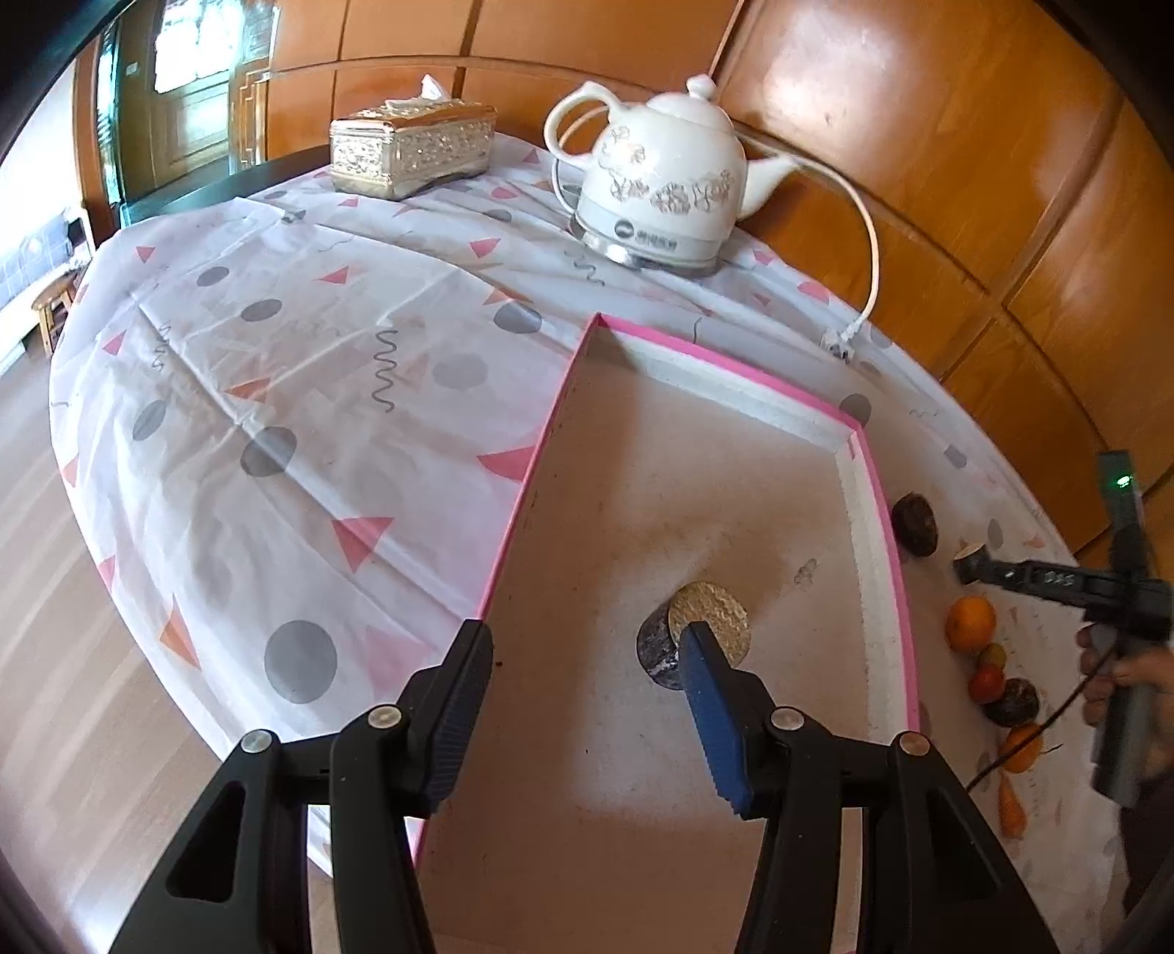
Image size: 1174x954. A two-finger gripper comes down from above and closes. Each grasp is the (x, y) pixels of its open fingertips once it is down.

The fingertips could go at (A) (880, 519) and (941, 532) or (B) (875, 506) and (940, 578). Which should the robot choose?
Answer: A

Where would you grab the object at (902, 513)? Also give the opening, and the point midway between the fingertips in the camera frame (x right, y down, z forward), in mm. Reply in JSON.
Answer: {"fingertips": [[889, 489], [938, 567]], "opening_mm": 65, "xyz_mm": [226, 12, 246]}

